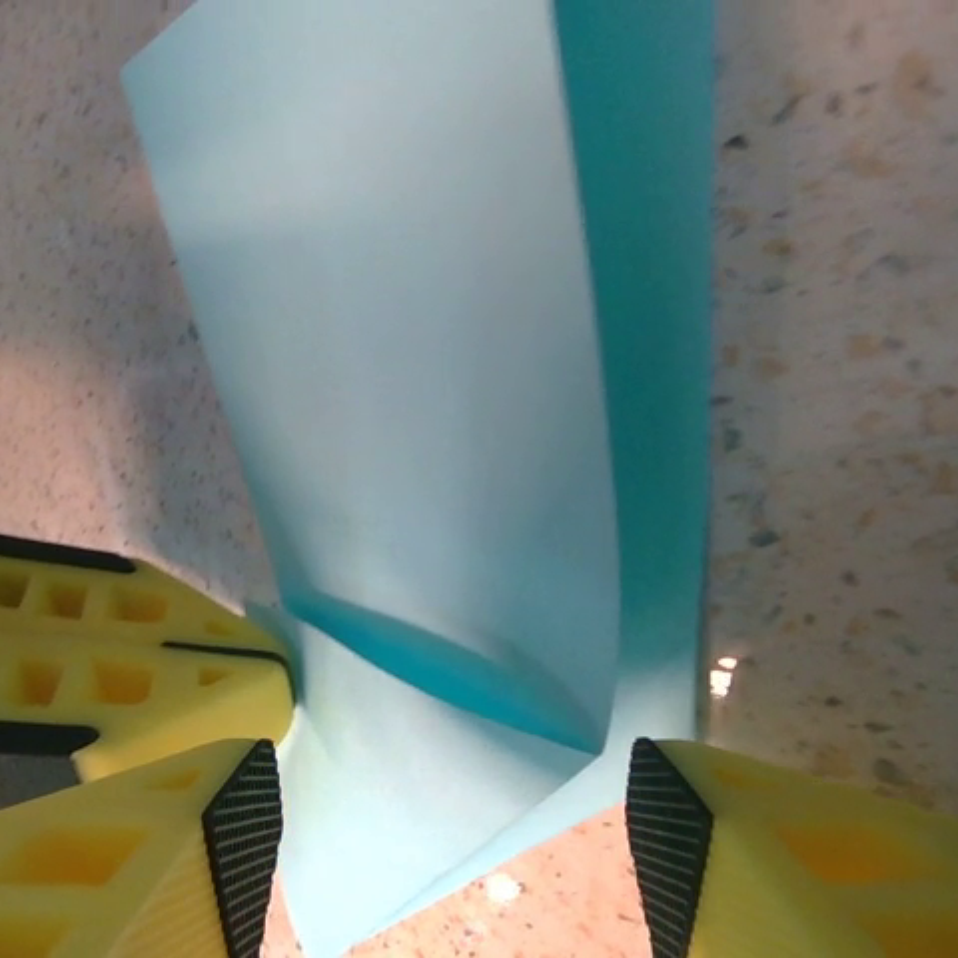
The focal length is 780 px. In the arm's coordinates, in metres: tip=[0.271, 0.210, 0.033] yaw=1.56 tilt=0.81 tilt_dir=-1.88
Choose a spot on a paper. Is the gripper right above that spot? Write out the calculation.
Paper: at (529, 519)
Going straight down, the gripper lands at: (540, 724)
Error right in the image ≈ -0.002 m
Error up in the image ≈ 0.027 m
Image right, in the arm's axes = (cos(yaw), sin(yaw)) = (cos(1.56), sin(1.56)) = (0.011, 1.000)
Image up, in the arm's axes = (-sin(yaw), cos(yaw)) = (-1.000, 0.011)
Move = error right × image right + error up × image up = -0.002 × (0.011, 1.000) + 0.027 × (-1.000, 0.011) = (-0.027, -0.002) m
Target = tip + move = (0.271, 0.210) + (-0.027, -0.002) = (0.244, 0.208) m
Distance to move = √((-0.027)² + (-0.002)²) = 0.027 m
Lined up (within 0.02 m)? 0.027 ≥ 0.02, so no
